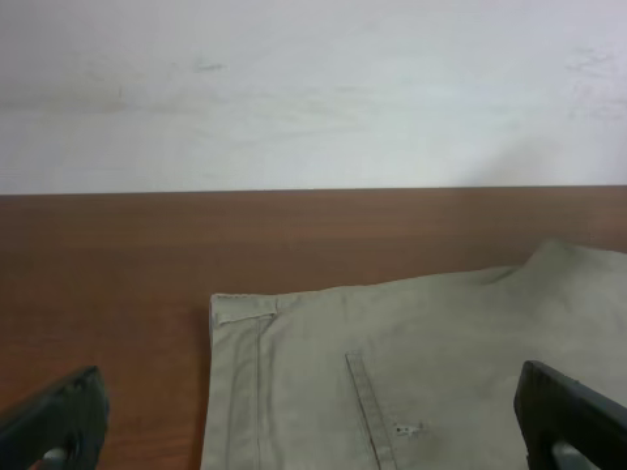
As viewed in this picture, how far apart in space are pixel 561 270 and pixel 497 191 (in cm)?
23.8

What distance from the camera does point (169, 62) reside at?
56.1 cm

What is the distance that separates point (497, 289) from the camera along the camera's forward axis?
444mm

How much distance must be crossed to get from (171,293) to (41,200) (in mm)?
325

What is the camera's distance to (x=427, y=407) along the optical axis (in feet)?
1.018

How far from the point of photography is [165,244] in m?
0.505

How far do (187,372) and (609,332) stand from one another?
1.247 feet

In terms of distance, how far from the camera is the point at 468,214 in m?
0.606

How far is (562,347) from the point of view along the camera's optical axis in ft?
1.213

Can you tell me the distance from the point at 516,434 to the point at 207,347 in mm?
245

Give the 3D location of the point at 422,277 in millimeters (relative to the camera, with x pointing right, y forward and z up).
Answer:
(117, 456, -46)

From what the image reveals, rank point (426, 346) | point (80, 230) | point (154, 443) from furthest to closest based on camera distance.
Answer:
point (80, 230)
point (426, 346)
point (154, 443)

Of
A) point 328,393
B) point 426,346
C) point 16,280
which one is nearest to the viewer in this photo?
point 328,393

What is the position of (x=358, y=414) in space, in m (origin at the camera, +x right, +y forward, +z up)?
(0.032, 0.304, -0.129)

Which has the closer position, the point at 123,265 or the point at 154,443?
the point at 154,443

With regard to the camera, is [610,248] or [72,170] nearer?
[610,248]

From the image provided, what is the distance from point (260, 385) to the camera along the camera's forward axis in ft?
1.060

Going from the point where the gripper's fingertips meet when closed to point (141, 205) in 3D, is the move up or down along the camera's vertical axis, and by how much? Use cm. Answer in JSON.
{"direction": "up", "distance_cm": 7.5}

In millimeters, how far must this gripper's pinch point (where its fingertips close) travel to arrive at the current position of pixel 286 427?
221

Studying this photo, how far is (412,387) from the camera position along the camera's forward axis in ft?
1.073

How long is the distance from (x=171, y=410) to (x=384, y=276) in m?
0.252

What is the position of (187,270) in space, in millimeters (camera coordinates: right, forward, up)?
(-136, 459, -39)

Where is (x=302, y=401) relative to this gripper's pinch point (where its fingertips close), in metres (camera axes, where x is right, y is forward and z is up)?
(-0.008, 0.216, -0.088)

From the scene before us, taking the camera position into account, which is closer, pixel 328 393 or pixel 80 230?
pixel 328 393

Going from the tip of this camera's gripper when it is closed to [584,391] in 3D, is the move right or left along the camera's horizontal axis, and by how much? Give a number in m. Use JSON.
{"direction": "right", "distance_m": 0.050}

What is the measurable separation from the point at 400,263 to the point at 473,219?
6.69 inches

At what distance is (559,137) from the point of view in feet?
2.251
